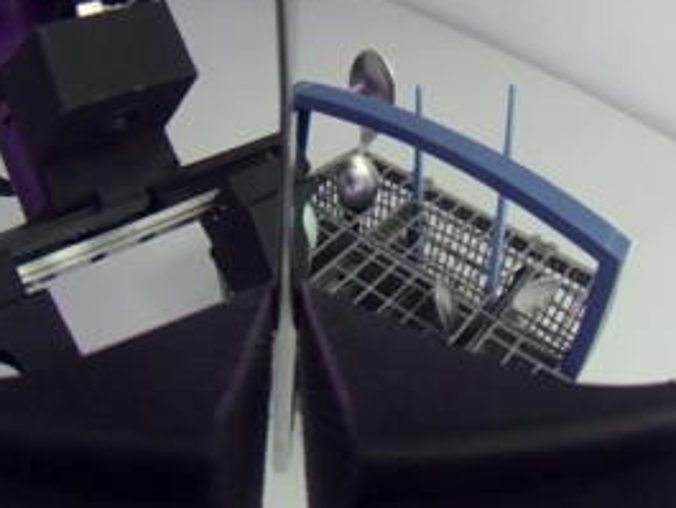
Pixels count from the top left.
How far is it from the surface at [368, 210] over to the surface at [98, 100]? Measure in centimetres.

26.5

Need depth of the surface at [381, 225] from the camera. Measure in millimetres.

373

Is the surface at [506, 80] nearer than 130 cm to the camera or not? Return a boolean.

true

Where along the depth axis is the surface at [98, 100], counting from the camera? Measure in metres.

0.132

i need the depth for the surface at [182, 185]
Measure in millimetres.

194

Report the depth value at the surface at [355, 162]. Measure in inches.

14.8

